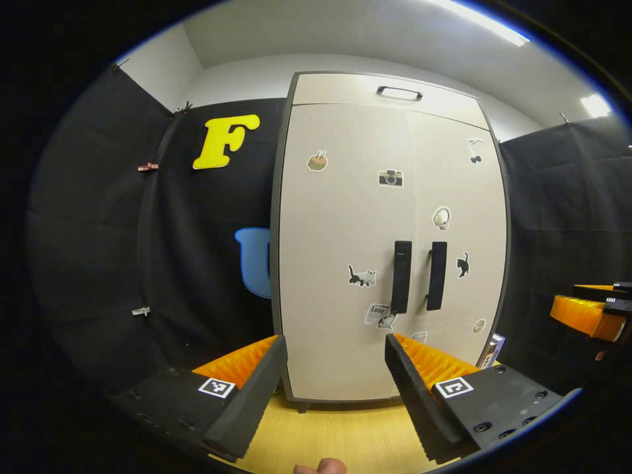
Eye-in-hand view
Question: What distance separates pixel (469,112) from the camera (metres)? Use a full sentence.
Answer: The estimated depth of pixel (469,112) from the camera is 0.375 meters.

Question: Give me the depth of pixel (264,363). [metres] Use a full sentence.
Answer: From where the picture was taken, pixel (264,363) is about 0.103 meters away.

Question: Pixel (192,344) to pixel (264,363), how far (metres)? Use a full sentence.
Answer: distance from pixel (192,344) to pixel (264,363) is roughly 0.934 meters

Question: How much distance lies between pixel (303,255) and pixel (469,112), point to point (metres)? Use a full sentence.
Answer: From pixel (303,255) to pixel (469,112) it is 0.632 meters.

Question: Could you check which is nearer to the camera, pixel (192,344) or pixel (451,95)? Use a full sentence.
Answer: Of the two, pixel (192,344) and pixel (451,95), the one nearest the camera is pixel (451,95).

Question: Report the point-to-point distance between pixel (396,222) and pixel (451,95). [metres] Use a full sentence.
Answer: The straight-line distance between pixel (396,222) and pixel (451,95) is 0.501 meters.

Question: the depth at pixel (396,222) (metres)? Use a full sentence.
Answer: The z-distance from the camera to pixel (396,222) is 0.375 meters.

